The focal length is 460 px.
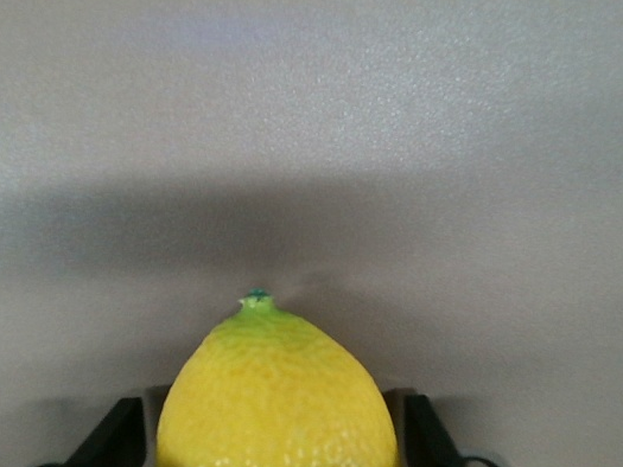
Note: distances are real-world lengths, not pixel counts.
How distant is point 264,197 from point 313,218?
1.7 centimetres

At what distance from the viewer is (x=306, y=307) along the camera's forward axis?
14.5cm

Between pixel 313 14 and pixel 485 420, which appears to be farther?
pixel 485 420

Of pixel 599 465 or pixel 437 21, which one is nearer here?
pixel 437 21

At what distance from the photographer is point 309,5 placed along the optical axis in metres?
0.131

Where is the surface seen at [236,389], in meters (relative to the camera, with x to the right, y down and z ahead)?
(-0.017, 0.036, 0.104)

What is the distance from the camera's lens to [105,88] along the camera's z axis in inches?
5.29

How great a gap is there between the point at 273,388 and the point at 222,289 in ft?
0.159

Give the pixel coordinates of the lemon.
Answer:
[279, 420]

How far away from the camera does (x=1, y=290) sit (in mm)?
144

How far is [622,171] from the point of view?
0.139 m

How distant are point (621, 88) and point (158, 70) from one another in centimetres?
13.6

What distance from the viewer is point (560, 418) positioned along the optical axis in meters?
0.152

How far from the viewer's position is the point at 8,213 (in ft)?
0.460

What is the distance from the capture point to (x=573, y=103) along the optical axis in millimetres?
136

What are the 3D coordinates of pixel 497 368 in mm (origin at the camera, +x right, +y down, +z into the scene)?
(61, 44, 149)
